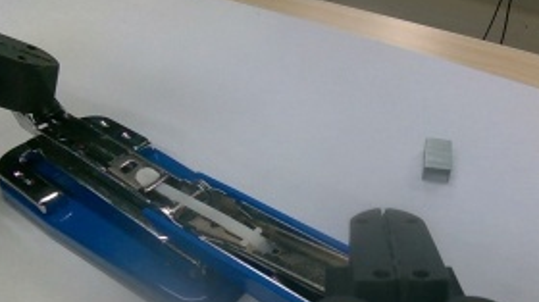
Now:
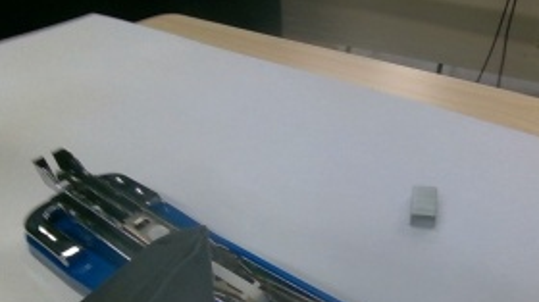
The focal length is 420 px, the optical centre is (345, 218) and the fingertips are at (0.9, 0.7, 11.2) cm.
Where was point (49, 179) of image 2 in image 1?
[25, 121]
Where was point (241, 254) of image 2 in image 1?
[240, 199]
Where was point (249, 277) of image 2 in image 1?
[250, 223]
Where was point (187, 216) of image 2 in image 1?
[180, 163]
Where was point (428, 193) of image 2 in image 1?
[442, 146]
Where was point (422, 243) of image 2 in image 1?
[436, 198]
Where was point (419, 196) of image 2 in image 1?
[433, 149]
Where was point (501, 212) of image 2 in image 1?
[519, 169]
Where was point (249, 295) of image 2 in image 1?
[250, 242]
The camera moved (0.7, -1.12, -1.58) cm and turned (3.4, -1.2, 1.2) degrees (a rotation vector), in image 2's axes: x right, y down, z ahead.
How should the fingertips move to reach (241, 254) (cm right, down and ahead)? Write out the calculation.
In image 1: (240, 199)
Lens distortion: small
Without the rotation = (240, 199) rotated by (-3.4, 1.2, -1.2) degrees = (249, 226)
Parallax in y = 226 - 254 = -28 px
Pixels from centre = 226 - 218 = 8 px
Depth = (focal length * move down - pixels from centre * move ahead) / parallax = (420 * (-1.12) - 8 * (-1.58)) / (-28) = (-470.4 - (-12.64)) / (-28) = -457.76 / (-28) = 16.3 cm
Right of the camera = (x - centre x) * depth / focal length = (241 - 345) * 16.3 / 420 = -4.0 cm
Down from the camera = (y - centre y) * depth / focal length = (254 - 218) * 16.3 / 420 = 1.4 cm
From the fingertips = (right, down, depth) - fingertips = (-4.0, 1.4, 16.3) - (0.9, 0.7, 11.2) = (-4.9, 0.7, 5.1) cm
Between the fingers? no
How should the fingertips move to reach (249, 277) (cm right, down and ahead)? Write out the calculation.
In image 1: (250, 223)
Lens distortion: small
Without the rotation = (250, 223) rotated by (-3.4, 1.2, -1.2) degrees = (259, 250)
Parallax in y = 250 - 277 = -27 px
Pixels from centre = 250 - 218 = 32 px
Depth = (focal length * move down - pixels from centre * move ahead) / parallax = (420 * (-1.12) - 32 * (-1.58)) / (-27) = (-470.4 - (-50.56)) / (-27) = -419.84 / (-27) = 15.5 cm
Right of the camera = (x - centre x) * depth / focal length = (249 - 345) * 15.5 / 420 = -3.5 cm
Down from the camera = (y - centre y) * depth / focal length = (277 - 218) * 15.5 / 420 = 2.2 cm
From the fingertips = (right, down, depth) - fingertips = (-3.5, 2.2, 15.5) - (0.9, 0.7, 11.2) = (-4.4, 1.5, 4.3) cm
Between the fingers? no
